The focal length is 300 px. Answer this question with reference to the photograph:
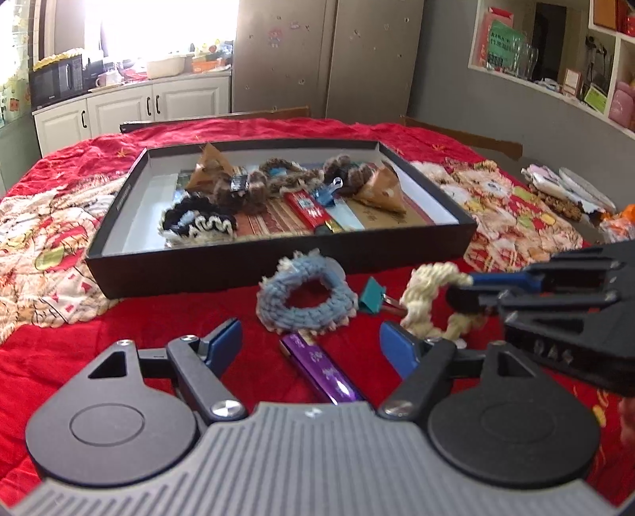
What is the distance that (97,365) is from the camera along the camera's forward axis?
0.230 ft

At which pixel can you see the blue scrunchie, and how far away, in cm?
(304, 303), 20.1 cm

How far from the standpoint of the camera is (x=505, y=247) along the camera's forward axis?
28.2cm

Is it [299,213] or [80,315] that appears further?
[299,213]

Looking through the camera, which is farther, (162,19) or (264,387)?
(162,19)

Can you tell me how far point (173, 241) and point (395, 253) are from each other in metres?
0.17

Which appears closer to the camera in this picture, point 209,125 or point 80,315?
point 80,315

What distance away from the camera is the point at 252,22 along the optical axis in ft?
3.17

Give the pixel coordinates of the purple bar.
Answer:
[322,369]

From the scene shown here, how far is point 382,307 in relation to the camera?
8.04 inches

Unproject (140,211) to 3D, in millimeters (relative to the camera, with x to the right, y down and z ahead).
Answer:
(-181, -42, 268)

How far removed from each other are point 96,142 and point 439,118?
1.43m

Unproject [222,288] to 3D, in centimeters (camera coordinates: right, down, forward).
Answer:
(-6.6, 2.6, 20.2)

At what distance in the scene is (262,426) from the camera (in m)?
0.05

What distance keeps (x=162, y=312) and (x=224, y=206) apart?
0.12 meters

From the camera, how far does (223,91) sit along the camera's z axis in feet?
4.67

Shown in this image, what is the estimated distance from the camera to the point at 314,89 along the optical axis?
1.24 metres

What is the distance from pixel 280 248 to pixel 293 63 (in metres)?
1.28

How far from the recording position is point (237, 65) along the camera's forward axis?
1085 mm
